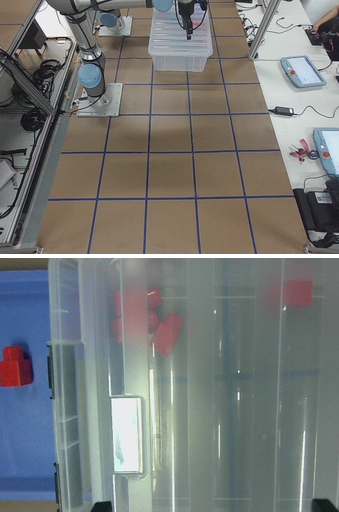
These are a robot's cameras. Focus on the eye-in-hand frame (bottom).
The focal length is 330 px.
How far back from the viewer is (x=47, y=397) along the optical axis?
1.647 ft

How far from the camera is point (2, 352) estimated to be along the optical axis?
0.494 m

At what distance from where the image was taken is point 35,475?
1.724 ft

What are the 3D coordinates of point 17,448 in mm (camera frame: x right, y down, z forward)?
(-235, 98, 521)

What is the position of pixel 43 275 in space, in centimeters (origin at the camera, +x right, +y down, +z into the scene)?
(-17.3, -15.2, 46.5)

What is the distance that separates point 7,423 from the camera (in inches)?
20.30

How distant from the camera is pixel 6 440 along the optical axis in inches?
20.50

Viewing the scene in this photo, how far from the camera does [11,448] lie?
0.522m

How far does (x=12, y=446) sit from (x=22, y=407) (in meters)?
0.067

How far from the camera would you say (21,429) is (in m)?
0.515

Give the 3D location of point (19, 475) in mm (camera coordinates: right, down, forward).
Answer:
(-236, 143, 528)

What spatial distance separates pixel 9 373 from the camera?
486mm

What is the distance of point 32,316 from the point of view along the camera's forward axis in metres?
0.481

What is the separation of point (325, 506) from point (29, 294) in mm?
467
